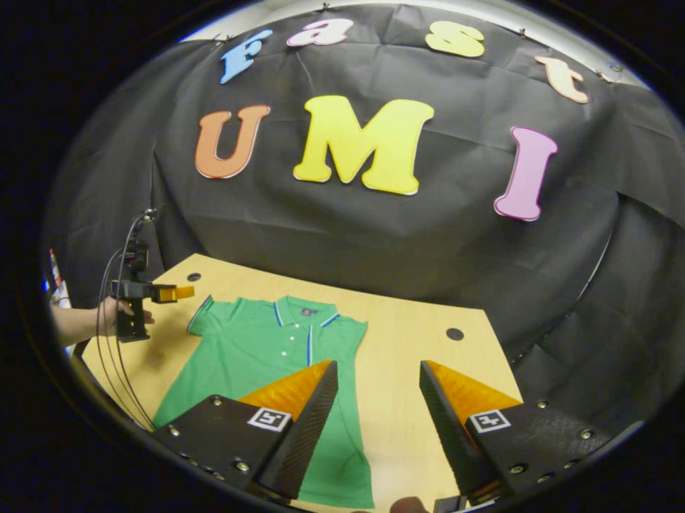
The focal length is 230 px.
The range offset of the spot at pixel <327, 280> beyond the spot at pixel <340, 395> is 15.3 inches.
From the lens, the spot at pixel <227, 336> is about 18.7 inches away.
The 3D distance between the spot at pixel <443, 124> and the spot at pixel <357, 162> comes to 10.4 inches.
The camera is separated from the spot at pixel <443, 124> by 18.2 inches.
